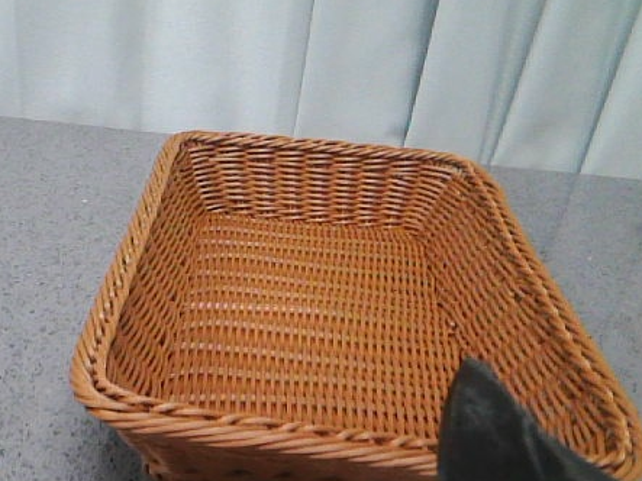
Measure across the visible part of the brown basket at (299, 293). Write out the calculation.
Actual size ≈ 24.3 cm
Opposite edges: (98, 299), (591, 342)
Size in pixels = √((591 - 98)² + (342 - 299)²) = 495 px
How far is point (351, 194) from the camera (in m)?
0.559
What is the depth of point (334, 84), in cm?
70.6
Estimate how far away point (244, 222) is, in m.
0.556
